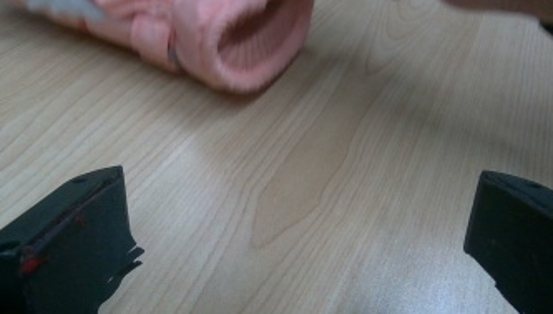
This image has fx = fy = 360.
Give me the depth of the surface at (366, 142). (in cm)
17.3 cm
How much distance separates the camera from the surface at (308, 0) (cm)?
19.2 cm
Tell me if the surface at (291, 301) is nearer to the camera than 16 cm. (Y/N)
Y
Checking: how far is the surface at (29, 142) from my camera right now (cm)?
15.6 cm
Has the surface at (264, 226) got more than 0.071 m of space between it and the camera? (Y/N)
Y
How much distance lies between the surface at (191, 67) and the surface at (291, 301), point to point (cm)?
11.7 cm
